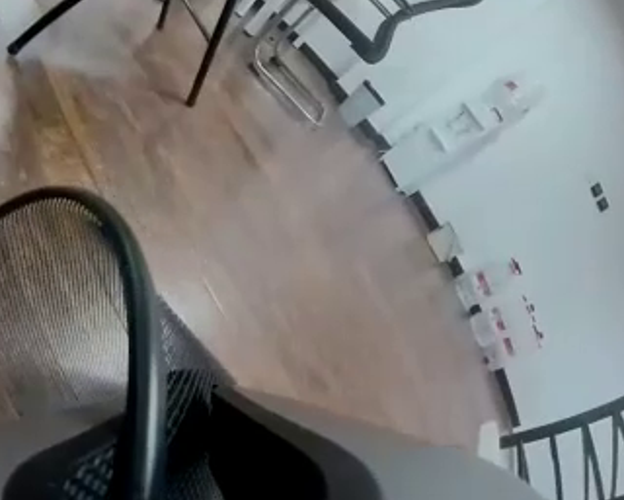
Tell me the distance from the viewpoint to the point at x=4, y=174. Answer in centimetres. 25.3 centimetres from the camera.
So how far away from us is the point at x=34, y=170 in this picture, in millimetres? Looks like 293 millimetres.
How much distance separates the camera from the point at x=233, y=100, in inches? That's 34.5 inches.
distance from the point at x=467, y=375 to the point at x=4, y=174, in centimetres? I get 199.6 centimetres.
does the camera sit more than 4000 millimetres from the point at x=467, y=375 no
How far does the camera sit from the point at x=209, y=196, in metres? 0.577 metres from the camera.
